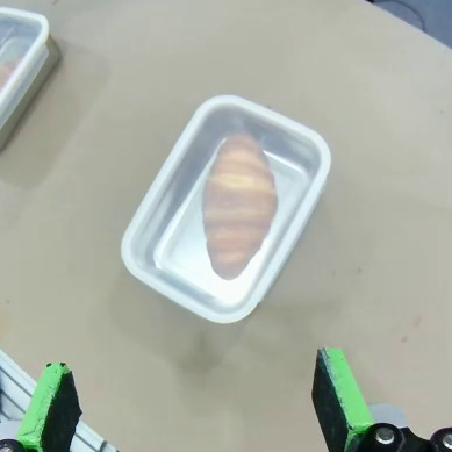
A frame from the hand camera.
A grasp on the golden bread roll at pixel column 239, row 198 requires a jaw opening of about 73 mm.
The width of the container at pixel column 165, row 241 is 142 mm.
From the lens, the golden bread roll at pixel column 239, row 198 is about 421 mm away.
